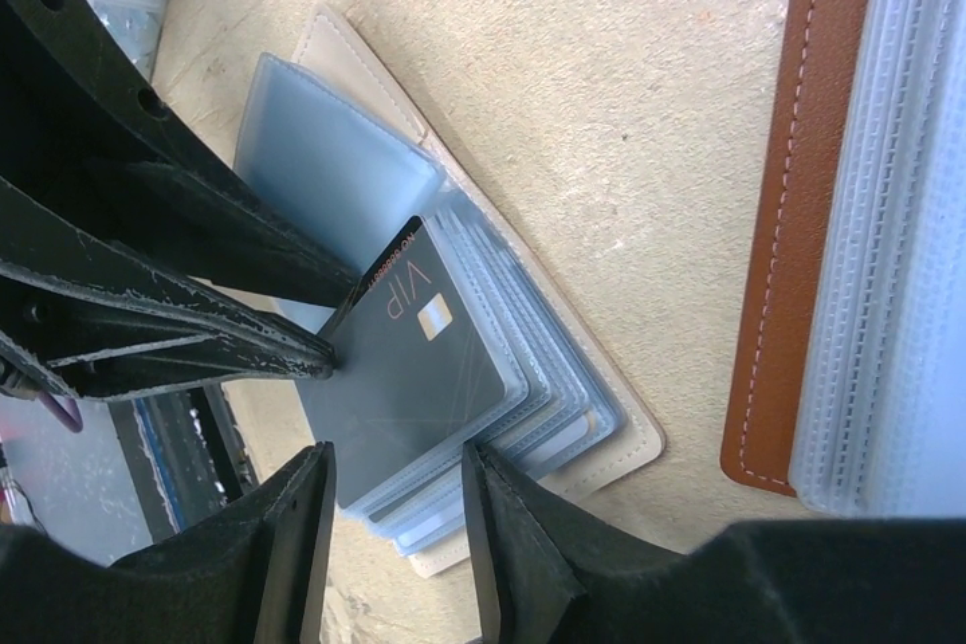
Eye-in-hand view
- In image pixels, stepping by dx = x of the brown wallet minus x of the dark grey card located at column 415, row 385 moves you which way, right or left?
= right
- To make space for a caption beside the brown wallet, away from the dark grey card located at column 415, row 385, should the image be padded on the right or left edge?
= right
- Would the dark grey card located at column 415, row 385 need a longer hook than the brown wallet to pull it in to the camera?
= yes
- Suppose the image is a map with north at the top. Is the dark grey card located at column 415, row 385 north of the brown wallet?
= no
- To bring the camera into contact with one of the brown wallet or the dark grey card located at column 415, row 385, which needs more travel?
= the dark grey card
